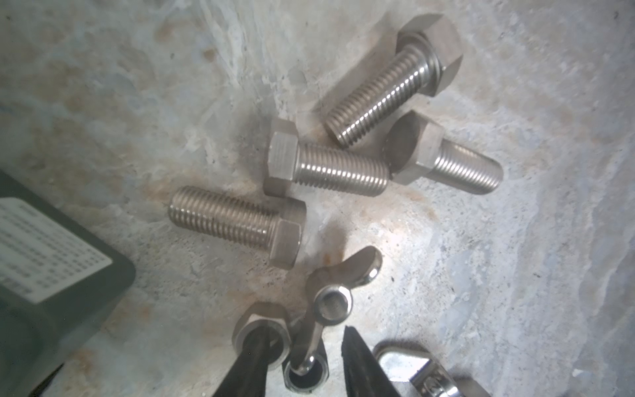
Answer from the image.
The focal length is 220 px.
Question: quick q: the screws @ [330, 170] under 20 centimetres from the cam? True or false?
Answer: true

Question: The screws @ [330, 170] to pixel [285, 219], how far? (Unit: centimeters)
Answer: 2.4 centimetres

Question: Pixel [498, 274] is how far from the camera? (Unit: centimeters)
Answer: 11.8 centimetres

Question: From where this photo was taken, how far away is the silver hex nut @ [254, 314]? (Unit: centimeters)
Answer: 9.6 centimetres

